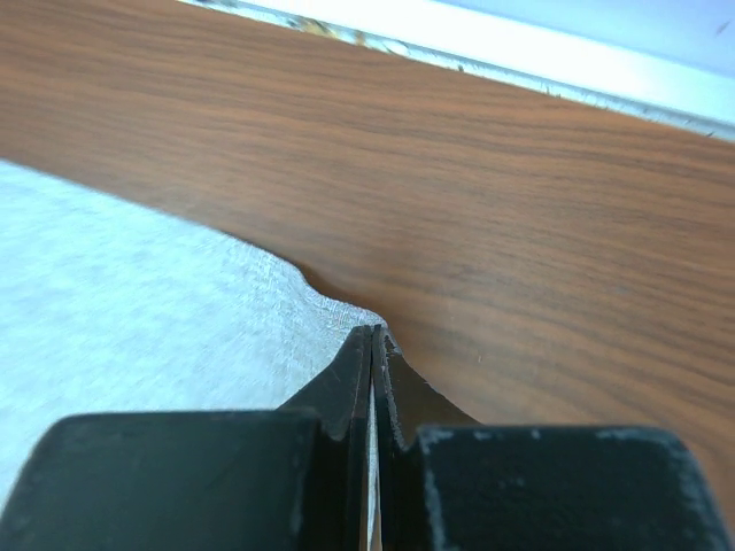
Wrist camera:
Input: What depth does the camera see the spot at pixel <293, 499> at? Use metres.
Output: 0.034
Input: Depth estimate for the spot at pixel <597, 39>, please. Use metres.
Output: 0.188
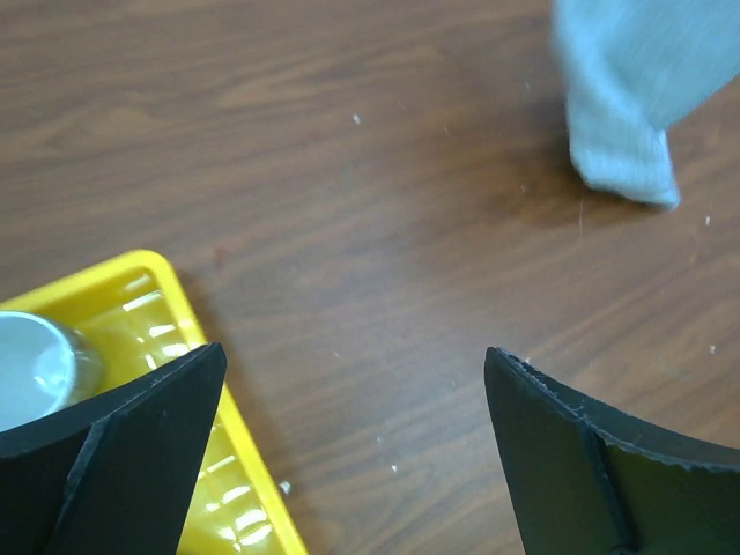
Input: What depth does the camera see the spot at pixel <689, 109> at? Use metres.
Output: 0.340
Input: Depth estimate for the spot at pixel <162, 283>, please. Use metres.
Output: 0.298
